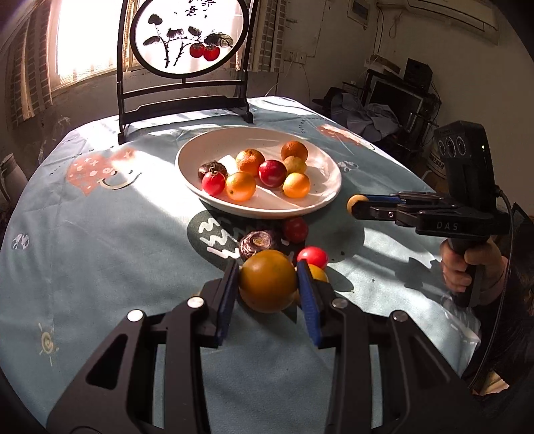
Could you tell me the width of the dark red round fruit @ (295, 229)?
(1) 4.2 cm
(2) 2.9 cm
(2)
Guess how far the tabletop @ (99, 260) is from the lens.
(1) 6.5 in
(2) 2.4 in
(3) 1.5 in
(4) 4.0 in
(1)
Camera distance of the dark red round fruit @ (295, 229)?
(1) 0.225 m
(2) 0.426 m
(1)
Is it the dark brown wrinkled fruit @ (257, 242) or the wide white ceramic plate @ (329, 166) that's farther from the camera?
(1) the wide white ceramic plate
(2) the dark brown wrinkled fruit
(1)
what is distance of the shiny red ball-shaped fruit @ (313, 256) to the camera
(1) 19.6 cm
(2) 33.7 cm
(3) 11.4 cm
(1)
